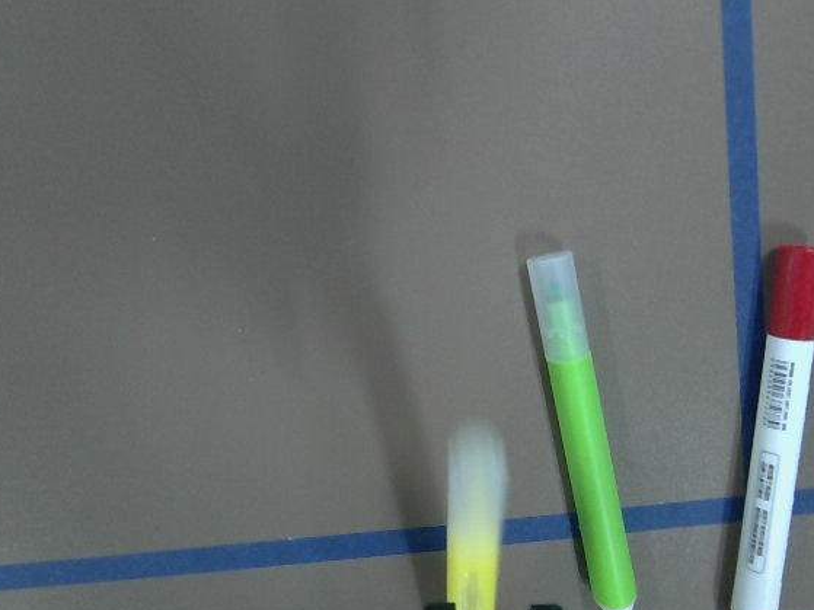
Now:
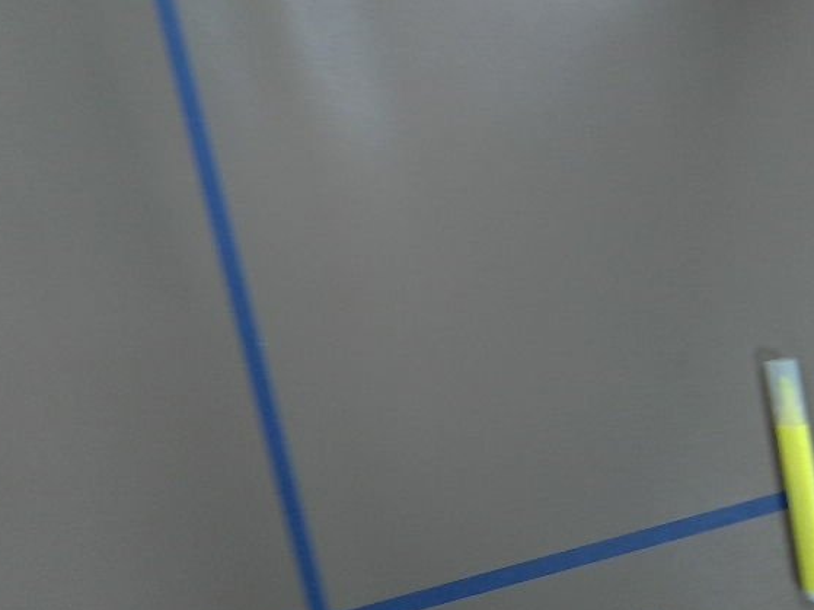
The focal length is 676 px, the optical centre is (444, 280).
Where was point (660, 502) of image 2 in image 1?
[327, 505]
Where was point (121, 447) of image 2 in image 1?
out of view
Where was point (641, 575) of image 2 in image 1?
[293, 597]
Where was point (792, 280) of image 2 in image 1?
[570, 201]
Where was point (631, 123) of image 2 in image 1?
out of view
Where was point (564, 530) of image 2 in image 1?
[182, 525]
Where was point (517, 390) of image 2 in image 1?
[118, 325]
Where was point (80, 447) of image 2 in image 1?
out of view
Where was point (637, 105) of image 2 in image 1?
out of view
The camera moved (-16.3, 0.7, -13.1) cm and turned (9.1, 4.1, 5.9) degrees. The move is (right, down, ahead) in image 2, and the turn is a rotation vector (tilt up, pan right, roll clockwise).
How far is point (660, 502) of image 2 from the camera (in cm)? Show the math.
In image 1: (327, 505)
Lens distortion: small
Without the rotation = (327, 505) rotated by (-9.1, -4.1, -5.9) degrees = (298, 651)
Parallax in x = 298 - 660 = -362 px
Pixels from centre = 298 - 444 = -146 px
Depth = (focal length · move right - pixels from centre · move ahead) / parallax = (676 · (-16.3) - (-146) · (-13.1)) / (-362) = (-11018.8 - 1912.6) / (-362) = -12931.4 / (-362) = 35.7 cm
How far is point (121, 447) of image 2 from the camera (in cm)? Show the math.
In image 1: out of view, so can't triangulate
Depth ≈ 33.2 cm
